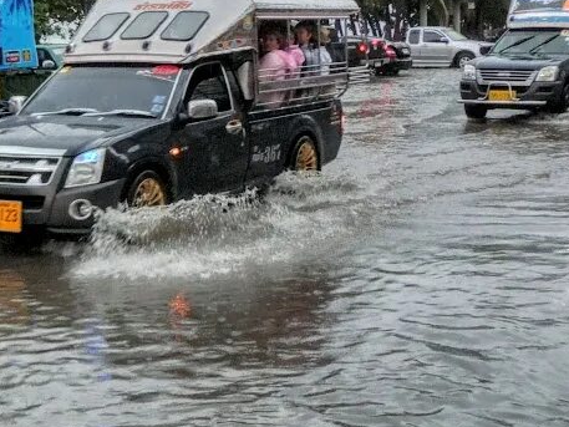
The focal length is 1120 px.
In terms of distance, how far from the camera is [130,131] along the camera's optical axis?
9.11 metres

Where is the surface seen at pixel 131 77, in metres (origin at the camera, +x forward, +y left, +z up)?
(10.02, 1.39, 1.23)

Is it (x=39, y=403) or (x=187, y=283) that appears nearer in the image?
(x=39, y=403)

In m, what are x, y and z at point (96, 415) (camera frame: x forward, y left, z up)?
(5.28, 0.88, -0.93)

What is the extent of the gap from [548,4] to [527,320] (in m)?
15.4

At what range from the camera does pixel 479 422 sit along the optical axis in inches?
204

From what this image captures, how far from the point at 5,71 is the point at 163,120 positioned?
1530 centimetres

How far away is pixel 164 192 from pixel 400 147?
737 cm

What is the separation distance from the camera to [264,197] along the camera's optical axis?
37.6ft

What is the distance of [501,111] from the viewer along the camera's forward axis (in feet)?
72.9

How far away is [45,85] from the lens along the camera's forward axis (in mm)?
10380

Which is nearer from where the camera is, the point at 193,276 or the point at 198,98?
the point at 193,276

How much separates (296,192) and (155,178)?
2.79 meters

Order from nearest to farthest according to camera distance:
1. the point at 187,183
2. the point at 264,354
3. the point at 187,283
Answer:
the point at 264,354 < the point at 187,283 < the point at 187,183

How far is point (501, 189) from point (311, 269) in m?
4.41

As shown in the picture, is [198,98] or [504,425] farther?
[198,98]

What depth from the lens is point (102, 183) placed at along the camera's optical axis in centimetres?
865

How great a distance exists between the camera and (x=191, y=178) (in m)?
9.78

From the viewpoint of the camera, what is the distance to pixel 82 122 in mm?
9376

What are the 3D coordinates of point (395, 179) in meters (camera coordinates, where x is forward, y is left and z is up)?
(13.08, -1.26, 0.40)

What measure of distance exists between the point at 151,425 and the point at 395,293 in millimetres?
2910

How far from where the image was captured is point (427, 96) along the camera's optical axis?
2680cm

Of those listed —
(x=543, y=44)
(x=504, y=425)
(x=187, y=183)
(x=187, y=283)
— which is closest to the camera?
(x=504, y=425)
